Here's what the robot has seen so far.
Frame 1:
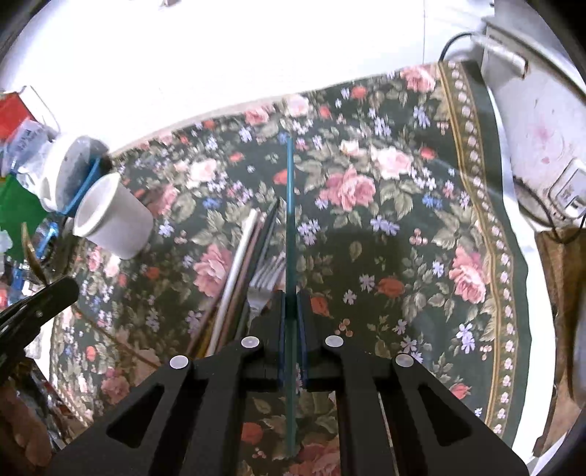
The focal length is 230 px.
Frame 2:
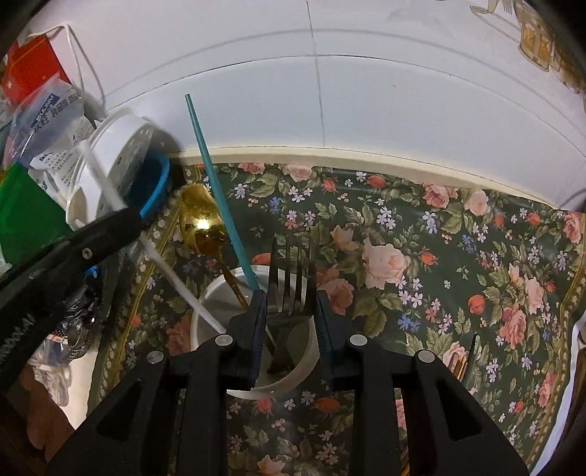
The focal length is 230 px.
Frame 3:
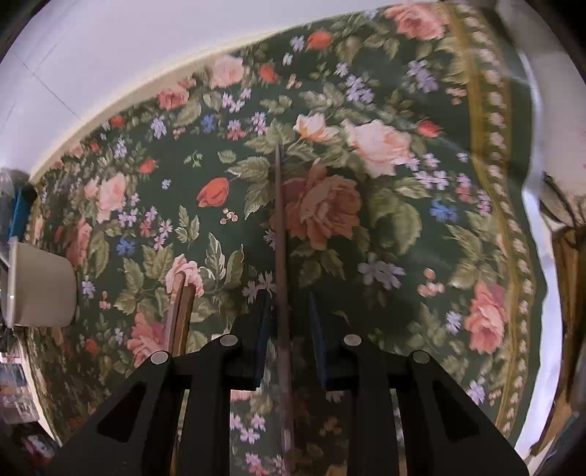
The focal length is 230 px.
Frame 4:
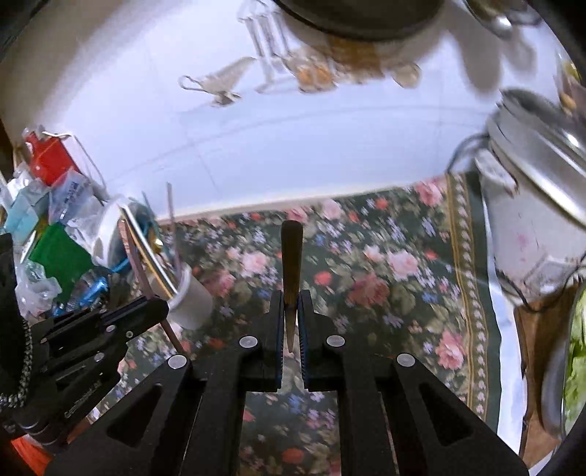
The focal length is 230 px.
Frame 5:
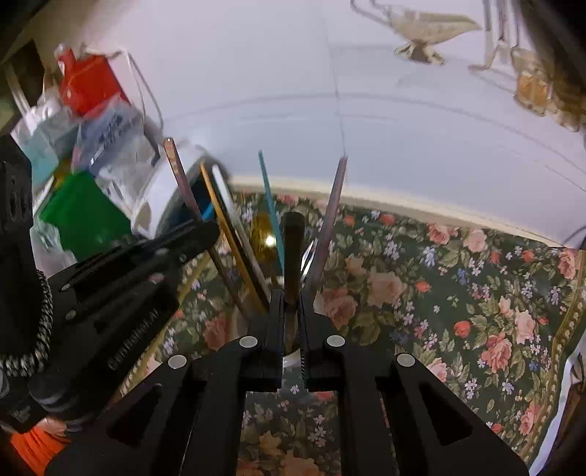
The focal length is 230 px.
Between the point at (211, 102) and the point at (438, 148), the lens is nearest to the point at (438, 148).
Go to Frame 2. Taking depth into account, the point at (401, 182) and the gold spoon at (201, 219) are 0.25 metres apart.
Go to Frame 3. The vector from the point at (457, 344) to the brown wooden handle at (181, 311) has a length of 0.19 metres.
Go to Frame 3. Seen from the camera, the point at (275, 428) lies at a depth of 0.11 metres.
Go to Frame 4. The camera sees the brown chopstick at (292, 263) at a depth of 0.09 metres.
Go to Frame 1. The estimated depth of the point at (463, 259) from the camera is 0.17 metres.
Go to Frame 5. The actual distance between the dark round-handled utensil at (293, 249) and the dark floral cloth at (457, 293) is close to 0.30 metres.
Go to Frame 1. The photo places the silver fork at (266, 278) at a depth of 0.21 metres.
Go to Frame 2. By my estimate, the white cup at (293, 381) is 0.12 metres from the camera.
